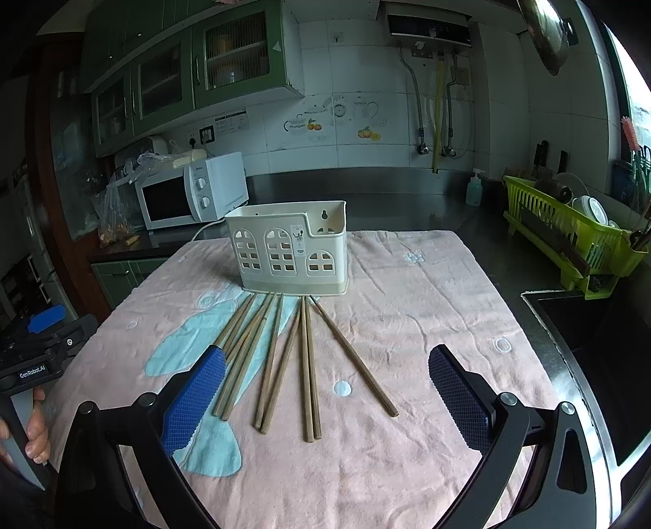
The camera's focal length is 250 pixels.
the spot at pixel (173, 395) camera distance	67 mm
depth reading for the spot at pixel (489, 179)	824 mm
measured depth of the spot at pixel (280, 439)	212 mm
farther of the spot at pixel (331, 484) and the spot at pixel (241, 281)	the spot at pixel (241, 281)
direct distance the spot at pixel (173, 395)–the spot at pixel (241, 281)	427 mm
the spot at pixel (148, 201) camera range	867 mm
